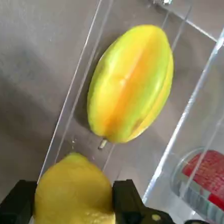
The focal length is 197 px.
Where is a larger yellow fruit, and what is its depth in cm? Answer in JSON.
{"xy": [130, 84], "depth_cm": 15.2}
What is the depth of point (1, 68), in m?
0.17
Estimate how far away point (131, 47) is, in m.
0.15
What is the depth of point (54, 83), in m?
0.19
